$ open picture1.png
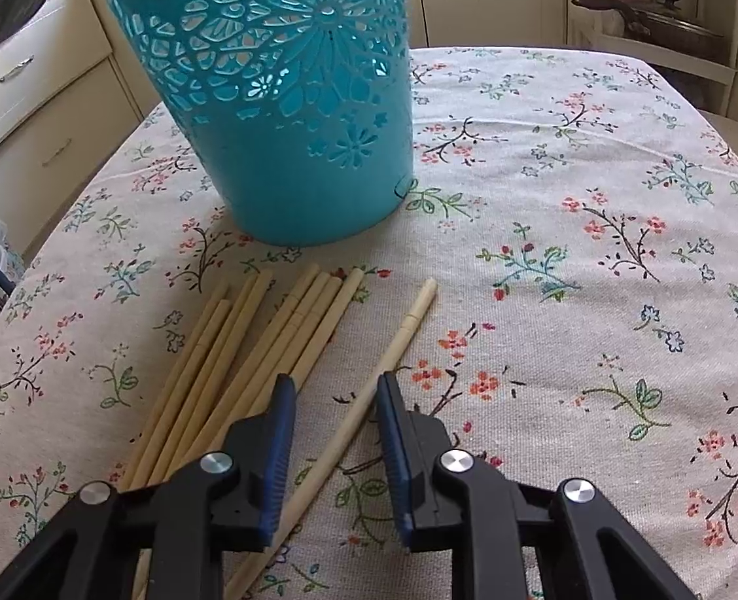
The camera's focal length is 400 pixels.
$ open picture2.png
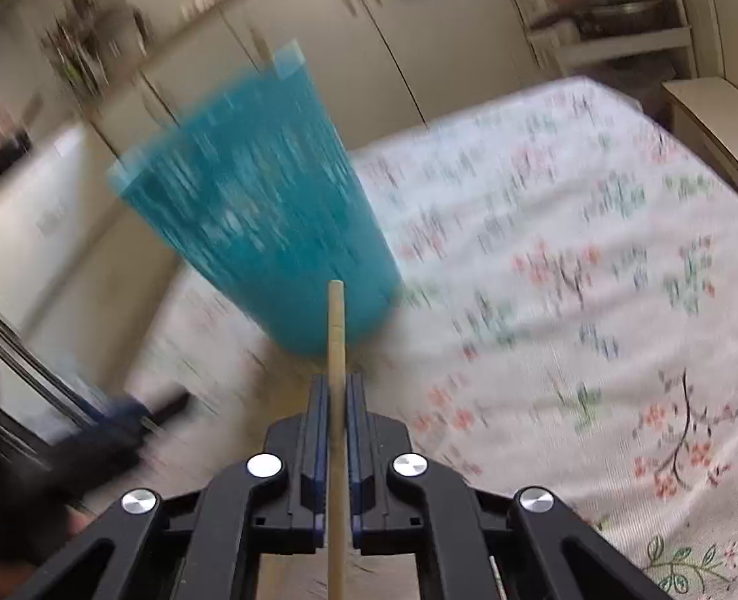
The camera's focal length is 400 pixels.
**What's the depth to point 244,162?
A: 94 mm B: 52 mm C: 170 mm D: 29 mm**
C

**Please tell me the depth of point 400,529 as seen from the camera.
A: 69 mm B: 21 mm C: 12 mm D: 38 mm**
A

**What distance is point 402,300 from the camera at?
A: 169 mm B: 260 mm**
B

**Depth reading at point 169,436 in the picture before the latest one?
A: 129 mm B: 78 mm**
A

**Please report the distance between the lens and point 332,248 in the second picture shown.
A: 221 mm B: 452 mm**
A

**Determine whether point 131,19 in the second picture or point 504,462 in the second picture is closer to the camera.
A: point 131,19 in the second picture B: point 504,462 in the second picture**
B

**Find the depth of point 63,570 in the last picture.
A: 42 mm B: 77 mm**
A

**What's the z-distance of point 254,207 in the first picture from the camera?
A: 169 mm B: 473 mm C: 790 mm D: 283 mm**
A

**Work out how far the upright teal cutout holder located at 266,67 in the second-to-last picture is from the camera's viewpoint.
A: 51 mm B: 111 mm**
B

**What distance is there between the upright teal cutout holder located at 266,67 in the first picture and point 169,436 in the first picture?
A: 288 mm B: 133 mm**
B

